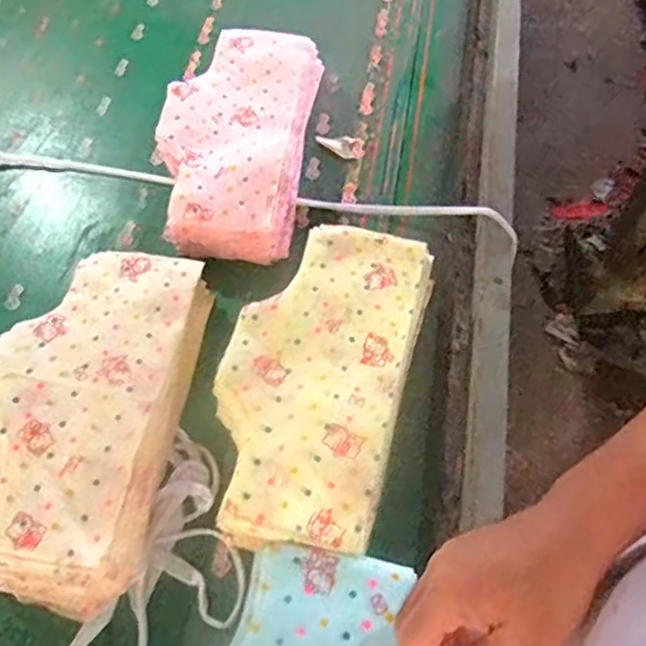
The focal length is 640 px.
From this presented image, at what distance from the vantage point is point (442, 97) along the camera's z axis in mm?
860

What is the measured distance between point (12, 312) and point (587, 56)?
6.828 feet

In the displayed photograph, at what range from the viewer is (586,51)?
7.089 feet

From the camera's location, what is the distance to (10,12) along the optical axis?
1.01 metres

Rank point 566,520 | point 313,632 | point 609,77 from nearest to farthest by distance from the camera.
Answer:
1. point 566,520
2. point 313,632
3. point 609,77

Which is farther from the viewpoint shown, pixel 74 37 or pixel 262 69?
pixel 74 37

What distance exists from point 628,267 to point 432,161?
109.8cm

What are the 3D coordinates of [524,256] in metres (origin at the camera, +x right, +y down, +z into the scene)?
(0.555, -0.184, 1.775)

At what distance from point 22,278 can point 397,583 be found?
544 millimetres

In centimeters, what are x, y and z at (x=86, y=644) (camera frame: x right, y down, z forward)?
(-19.7, 26.7, 54.2)

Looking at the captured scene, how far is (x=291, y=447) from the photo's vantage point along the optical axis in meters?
0.55

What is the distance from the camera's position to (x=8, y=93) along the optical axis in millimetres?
903

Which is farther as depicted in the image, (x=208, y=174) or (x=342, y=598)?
(x=208, y=174)

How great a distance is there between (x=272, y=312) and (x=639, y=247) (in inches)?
54.10

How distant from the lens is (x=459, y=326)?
2.420 feet

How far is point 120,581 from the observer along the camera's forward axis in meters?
0.53

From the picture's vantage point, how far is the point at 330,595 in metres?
0.50

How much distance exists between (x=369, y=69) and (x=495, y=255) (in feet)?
1.11

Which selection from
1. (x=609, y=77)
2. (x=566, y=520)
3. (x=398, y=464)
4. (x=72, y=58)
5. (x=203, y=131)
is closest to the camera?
(x=566, y=520)

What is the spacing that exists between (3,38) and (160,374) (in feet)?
2.31

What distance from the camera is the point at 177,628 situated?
21.72 inches

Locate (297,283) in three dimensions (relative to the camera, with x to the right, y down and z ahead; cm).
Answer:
(-2.5, -3.9, 63.1)
